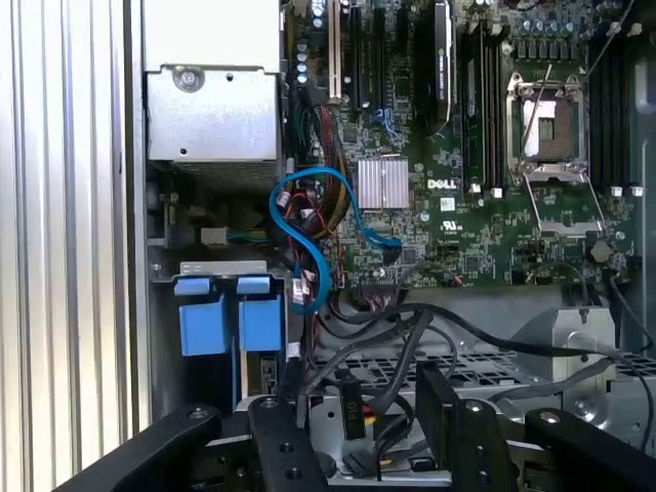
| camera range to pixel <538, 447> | 9.9 centimeters |
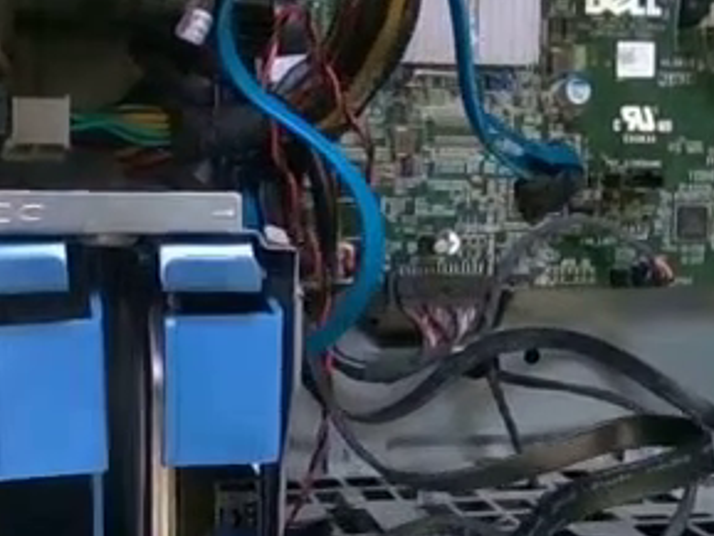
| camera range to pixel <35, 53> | 26.7 centimeters |
